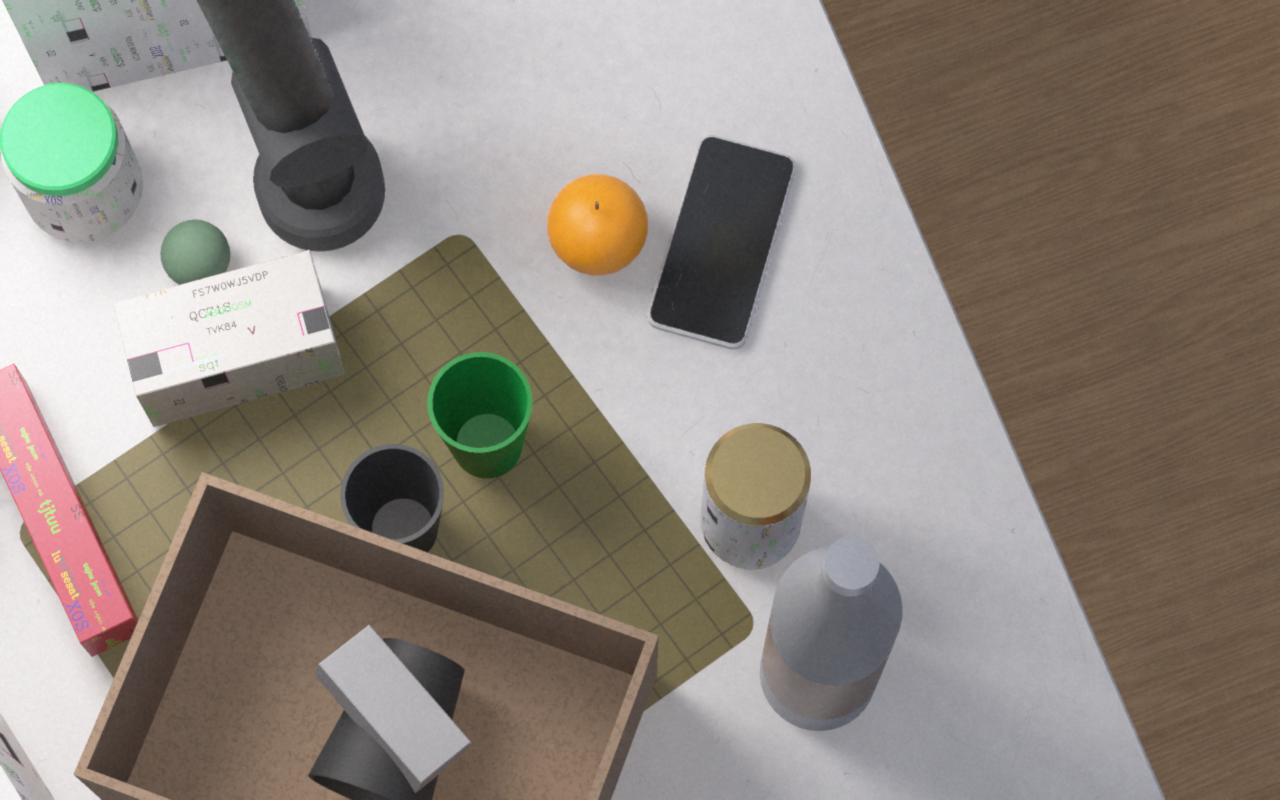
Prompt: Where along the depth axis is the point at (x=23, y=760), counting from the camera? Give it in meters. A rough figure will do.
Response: Around 1.8 m

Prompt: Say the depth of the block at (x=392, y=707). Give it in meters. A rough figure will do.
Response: Around 1.8 m

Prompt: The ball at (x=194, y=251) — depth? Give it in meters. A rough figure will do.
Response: Around 1.9 m

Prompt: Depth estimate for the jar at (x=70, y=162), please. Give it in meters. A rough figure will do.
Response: Around 1.9 m

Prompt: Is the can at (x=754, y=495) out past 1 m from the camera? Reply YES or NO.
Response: YES

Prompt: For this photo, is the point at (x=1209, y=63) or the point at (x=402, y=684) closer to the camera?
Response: The point at (x=402, y=684)

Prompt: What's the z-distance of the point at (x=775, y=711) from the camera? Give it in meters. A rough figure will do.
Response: Around 1.9 m

